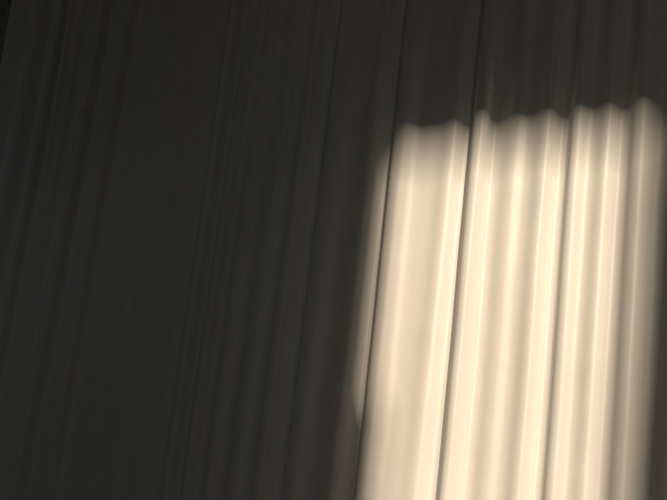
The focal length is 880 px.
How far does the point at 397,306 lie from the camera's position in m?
6.17

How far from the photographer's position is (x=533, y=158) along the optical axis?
6.17 metres

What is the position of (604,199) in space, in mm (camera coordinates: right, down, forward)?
(1716, -302, 5864)

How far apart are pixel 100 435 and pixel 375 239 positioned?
2.68m

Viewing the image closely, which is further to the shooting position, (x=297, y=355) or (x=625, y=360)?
(x=297, y=355)

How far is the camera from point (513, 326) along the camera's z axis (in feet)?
19.1

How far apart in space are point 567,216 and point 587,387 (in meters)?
1.14

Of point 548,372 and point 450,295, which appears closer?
point 548,372

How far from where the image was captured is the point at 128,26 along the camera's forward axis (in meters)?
8.08

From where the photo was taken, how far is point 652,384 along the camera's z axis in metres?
5.37

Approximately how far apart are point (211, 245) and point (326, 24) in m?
1.92

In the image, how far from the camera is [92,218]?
7.51 meters

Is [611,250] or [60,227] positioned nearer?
[611,250]

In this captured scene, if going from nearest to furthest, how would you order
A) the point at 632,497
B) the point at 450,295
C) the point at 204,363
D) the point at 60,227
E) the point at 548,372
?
the point at 632,497, the point at 548,372, the point at 450,295, the point at 204,363, the point at 60,227

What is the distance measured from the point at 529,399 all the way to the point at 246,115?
3.27 m

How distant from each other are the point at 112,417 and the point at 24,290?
1.56 m

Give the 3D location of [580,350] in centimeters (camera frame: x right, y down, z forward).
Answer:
(154, 63, 558)

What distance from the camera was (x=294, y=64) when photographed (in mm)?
7214

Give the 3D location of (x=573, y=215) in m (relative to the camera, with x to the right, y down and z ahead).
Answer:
(1.54, -0.21, 5.89)

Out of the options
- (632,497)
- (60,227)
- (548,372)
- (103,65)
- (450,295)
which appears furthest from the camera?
(103,65)

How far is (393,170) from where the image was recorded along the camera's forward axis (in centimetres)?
650

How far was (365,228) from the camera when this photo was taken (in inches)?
255

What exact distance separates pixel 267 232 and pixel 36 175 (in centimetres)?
256
